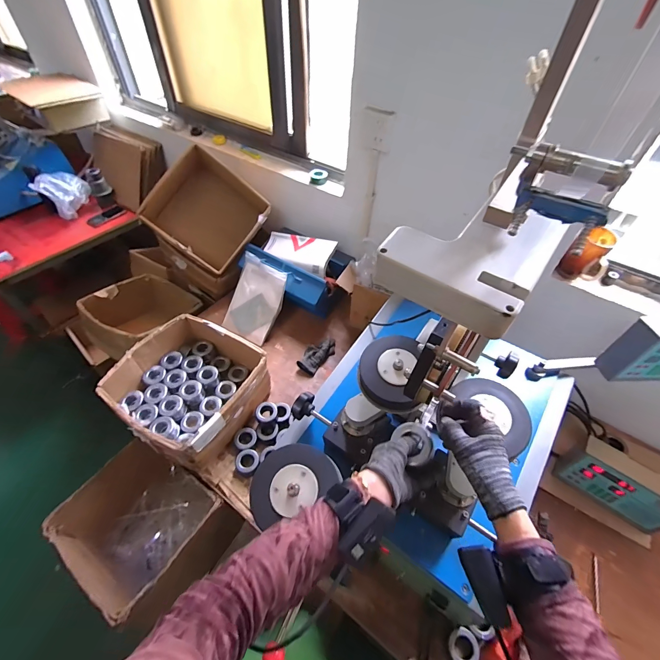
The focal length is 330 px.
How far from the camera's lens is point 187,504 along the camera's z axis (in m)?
1.012

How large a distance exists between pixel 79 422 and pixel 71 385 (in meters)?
0.193

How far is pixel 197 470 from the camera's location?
2.792 feet

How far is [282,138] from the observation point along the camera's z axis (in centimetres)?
121.1

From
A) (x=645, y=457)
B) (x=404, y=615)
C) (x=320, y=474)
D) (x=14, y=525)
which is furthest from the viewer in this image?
(x=14, y=525)

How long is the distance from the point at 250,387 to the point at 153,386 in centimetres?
29.6

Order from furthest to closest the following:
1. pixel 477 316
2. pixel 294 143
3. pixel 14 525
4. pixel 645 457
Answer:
pixel 14 525
pixel 294 143
pixel 645 457
pixel 477 316

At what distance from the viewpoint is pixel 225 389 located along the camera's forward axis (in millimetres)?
985

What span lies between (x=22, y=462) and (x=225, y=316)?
1.364m

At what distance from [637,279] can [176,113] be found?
1.756m

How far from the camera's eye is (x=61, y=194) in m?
1.458

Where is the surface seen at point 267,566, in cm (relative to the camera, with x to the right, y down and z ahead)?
(-6.7, 25.1, 35.0)

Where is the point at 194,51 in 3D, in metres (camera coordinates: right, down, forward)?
(-0.521, -1.067, 1.243)

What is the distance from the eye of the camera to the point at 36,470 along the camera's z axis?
158.4 centimetres

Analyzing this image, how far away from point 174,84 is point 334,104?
0.764 metres

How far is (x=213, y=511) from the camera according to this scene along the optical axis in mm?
798

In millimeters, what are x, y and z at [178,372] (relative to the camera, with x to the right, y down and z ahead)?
(-449, 126, 967)

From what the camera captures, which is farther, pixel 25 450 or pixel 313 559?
pixel 25 450

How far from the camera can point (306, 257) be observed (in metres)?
1.148

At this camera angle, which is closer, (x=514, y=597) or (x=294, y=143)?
(x=514, y=597)

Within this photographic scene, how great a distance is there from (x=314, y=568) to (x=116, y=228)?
1.707 meters

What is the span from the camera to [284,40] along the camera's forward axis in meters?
1.001

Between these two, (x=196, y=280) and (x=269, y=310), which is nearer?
(x=269, y=310)
